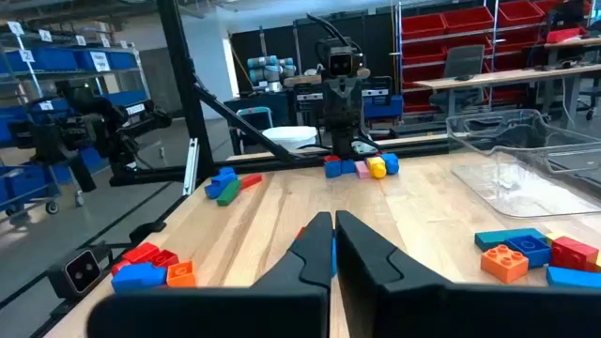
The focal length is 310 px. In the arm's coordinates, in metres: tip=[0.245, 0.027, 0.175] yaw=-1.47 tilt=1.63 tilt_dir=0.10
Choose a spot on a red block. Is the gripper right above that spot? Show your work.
Red block: at (575, 254)
Going straight down, the gripper lands: below the picture
Offset right in the picture ≈ 0.249 m
Offset up in the picture ≈ 0.176 m
Picture right, in the arm's axes = (cos(yaw), sin(yaw)) = (cos(-1.47), sin(-1.47)) = (0.101, -0.995)
Picture up, in the arm's axes = (-sin(yaw), cos(yaw)) = (0.995, 0.101)
Move = offset right × picture right + offset up × picture up = 0.249 × (0.101, -0.995) + 0.176 × (0.995, 0.101) = (0.200, -0.230) m
Goal = tip + move = (0.245, 0.027) + (0.200, -0.230) = (0.445, -0.203) m
Distance to move = √(0.200² + (-0.230)²) = 0.305 m
Lined up (within 0.02 m)? 0.305 ≥ 0.02, so no
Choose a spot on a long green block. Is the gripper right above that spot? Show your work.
Long green block: at (489, 238)
Going straight down, the gripper lands: below the picture
Offset right in the picture ≈ 0.197 m
Offset up in the picture ≈ 0.236 m
Picture right, in the arm's axes = (cos(yaw), sin(yaw)) = (cos(-1.47), sin(-1.47)) = (0.101, -0.995)
Picture up, in the arm's axes = (-sin(yaw), cos(yaw)) = (0.995, 0.101)
Move = offset right × picture right + offset up × picture up = 0.197 × (0.101, -0.995) + 0.236 × (0.995, 0.101) = (0.255, -0.172) m
Goal = tip + move = (0.245, 0.027) + (0.255, -0.172) = (0.500, -0.145) m
Distance to move = √(0.255² + (-0.172)²) = 0.308 m
Lined up (within 0.02 m)? 0.308 ≥ 0.02, so no
